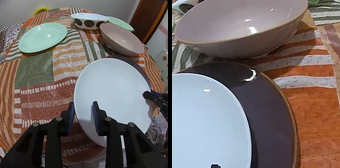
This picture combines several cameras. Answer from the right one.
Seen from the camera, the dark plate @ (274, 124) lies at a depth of 13.0 cm.
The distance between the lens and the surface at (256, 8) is 24.4 cm.
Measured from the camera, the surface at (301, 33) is 21.6 cm away.
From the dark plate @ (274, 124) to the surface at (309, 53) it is 9.4 cm.
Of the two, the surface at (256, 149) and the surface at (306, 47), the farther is the surface at (306, 47).
